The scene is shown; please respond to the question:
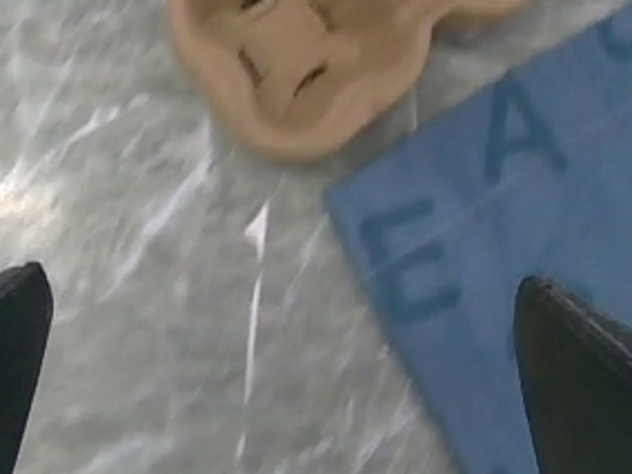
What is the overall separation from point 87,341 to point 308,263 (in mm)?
113

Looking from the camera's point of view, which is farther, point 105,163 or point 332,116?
point 105,163

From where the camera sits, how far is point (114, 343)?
417mm

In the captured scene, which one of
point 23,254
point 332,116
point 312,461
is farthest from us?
point 312,461

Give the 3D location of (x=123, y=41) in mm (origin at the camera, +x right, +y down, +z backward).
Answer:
(-94, -96, -420)

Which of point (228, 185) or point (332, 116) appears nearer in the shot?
point (332, 116)

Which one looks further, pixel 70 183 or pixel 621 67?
pixel 621 67

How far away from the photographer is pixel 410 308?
442 mm

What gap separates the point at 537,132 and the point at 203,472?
24.7cm

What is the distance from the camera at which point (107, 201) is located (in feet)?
1.369

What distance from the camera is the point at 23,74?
40.8 cm

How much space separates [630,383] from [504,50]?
15.64 inches

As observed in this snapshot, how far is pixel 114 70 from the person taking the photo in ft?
1.374

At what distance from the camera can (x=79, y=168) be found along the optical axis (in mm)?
414

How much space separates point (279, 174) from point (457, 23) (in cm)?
11.4

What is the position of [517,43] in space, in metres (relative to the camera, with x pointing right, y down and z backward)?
(0.110, -0.106, -0.473)

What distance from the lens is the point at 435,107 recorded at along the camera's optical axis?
1.507 feet

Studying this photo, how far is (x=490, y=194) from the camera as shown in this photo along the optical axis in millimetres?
458

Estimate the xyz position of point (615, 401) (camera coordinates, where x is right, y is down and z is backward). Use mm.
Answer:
(35, 19, -102)

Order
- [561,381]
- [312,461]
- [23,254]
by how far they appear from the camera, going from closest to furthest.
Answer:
[561,381], [23,254], [312,461]

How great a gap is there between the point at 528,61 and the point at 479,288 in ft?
0.420

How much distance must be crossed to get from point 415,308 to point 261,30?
0.157 m

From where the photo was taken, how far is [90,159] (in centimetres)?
41.5
